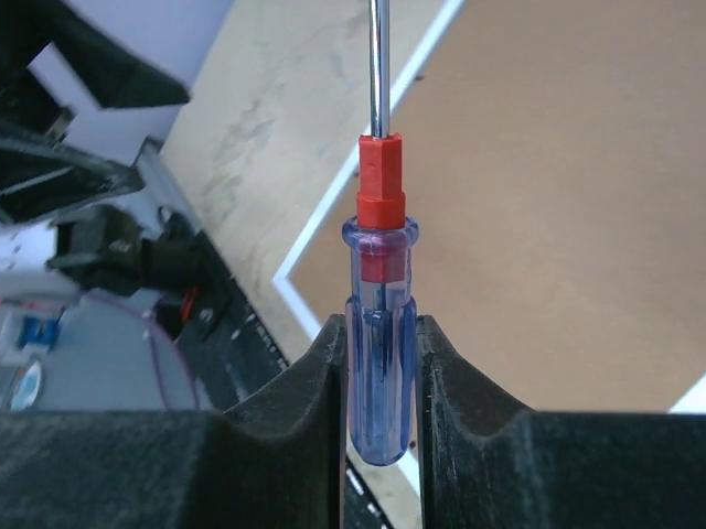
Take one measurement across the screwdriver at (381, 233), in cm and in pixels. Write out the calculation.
Actual size ≈ 2.0 cm
Edges: (342, 233), (418, 233)
Size in the image = 418 - 342 = 76 px
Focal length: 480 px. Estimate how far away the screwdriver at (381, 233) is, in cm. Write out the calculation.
Distance from the camera = focal length · actual size / size in the image = 480 · 2.0 / 76 = 12.6 cm
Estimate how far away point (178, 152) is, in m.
0.697
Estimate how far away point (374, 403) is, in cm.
13.9
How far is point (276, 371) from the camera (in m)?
0.473
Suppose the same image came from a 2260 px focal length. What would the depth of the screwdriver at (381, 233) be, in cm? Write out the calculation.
Distance from the camera = focal length · actual size / size in the image = 2260 · 2.0 / 76 = 59.5 cm
